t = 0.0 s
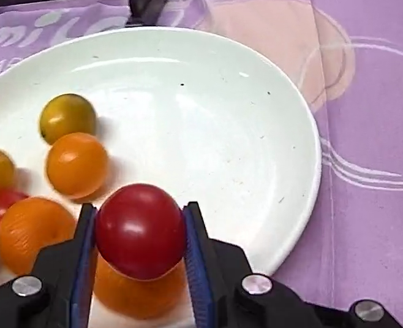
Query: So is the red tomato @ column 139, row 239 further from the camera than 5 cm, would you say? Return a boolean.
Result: True
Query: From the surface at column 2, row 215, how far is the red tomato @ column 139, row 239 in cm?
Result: Roughly 11.7 cm.
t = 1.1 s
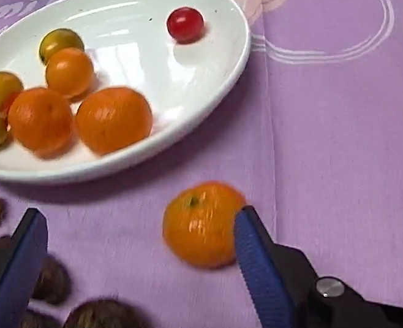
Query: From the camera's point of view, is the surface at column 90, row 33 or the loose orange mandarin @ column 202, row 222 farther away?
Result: The surface at column 90, row 33.
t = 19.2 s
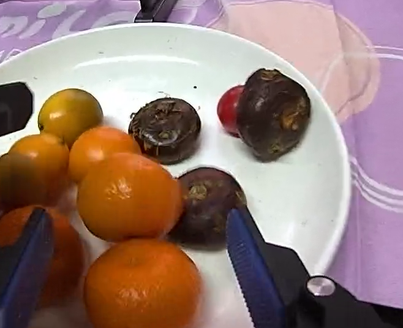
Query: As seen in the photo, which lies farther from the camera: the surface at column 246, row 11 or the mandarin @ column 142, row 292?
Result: The surface at column 246, row 11.
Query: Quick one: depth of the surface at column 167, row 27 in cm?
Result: Roughly 26.9 cm.
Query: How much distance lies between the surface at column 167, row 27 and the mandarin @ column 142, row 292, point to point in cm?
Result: Roughly 20.5 cm.
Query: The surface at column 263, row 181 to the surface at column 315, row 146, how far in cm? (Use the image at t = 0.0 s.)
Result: Roughly 3.8 cm.
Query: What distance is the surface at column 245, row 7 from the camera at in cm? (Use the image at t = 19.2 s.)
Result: Roughly 32.1 cm.
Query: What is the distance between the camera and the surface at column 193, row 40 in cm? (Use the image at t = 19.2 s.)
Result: Roughly 26.6 cm.
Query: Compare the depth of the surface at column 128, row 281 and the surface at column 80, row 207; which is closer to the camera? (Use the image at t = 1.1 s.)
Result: The surface at column 128, row 281.
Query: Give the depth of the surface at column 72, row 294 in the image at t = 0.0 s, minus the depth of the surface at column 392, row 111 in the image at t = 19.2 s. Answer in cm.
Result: -14.8 cm.
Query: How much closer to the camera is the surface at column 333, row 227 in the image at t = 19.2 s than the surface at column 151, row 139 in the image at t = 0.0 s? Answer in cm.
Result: 9.8 cm.
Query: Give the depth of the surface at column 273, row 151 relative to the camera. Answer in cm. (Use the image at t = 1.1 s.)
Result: Roughly 21.6 cm.
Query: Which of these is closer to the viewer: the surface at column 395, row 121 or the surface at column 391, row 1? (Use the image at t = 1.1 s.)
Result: The surface at column 395, row 121.
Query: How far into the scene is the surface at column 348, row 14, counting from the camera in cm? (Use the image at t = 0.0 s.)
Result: Roughly 31.4 cm.
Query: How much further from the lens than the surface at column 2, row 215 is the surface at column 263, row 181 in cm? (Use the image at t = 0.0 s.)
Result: Roughly 3.7 cm.
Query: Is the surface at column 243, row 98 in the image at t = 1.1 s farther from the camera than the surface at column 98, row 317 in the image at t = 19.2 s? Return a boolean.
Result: True
